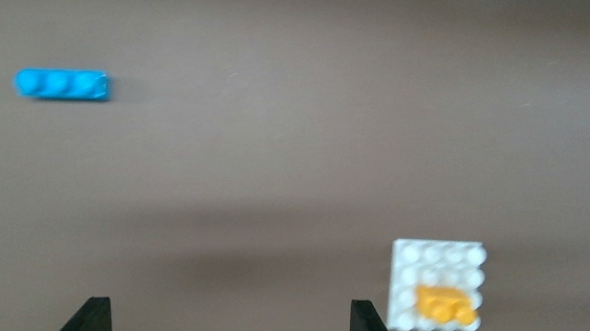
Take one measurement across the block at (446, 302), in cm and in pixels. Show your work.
True span ≈ 5.0 cm
Edges: (446, 286), (446, 324)
Apparent span = 324 - 286 = 38 px
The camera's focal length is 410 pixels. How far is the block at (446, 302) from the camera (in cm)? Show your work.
Depth = focal length · true span / apparent span = 410 · 5.0 / 38 = 53.9 cm
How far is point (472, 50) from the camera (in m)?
0.57
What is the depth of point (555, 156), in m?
0.59
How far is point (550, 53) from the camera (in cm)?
58.5
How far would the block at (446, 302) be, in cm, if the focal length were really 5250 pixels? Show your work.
Depth = focal length · true span / apparent span = 5250 · 5.0 / 38 = 690.8 cm
